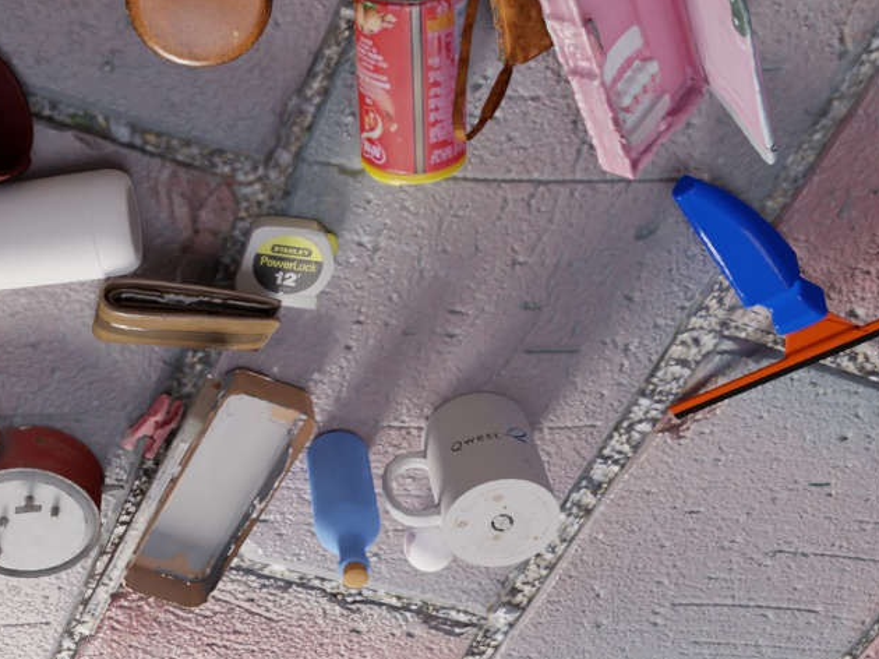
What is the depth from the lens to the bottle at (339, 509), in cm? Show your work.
Opposite edges: (332, 429), (359, 588)
Real size across the view ≈ 11.6 cm
Size in the image = sqrt((359 - 332)^2 + (588 - 429)^2) = 161 px
Focal length ≈ 1280 px
Distance from the camera = focal length * real size / size in the image = 1280 * 11.6 / 161 = 92.2 cm
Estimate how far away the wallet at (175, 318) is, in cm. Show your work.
Opposite edges: (96, 306), (280, 322)
Real size across the view ≈ 12.4 cm
Size in the image = sqrt((280 - 96)^2 + (322 - 306)^2) = 185 px
Distance from the camera = focal length * real size / size in the image = 1280 * 12.4 / 185 = 85.8 cm
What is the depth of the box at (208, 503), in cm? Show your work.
Opposite edges: (275, 380), (151, 597)
Real size across the view ≈ 18.4 cm
Size in the image = sqrt((275 - 151)^2 + (597 - 380)^2) = 250 px
Distance from the camera = focal length * real size / size in the image = 1280 * 18.4 / 250 = 94.2 cm
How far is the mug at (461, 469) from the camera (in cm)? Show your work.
Opposite edges: (477, 392), (477, 566)
Real size across the view ≈ 12.7 cm
Size in the image = 566 - 392 = 174 px
Distance from the camera = focal length * real size / size in the image = 1280 * 12.7 / 174 = 93.4 cm
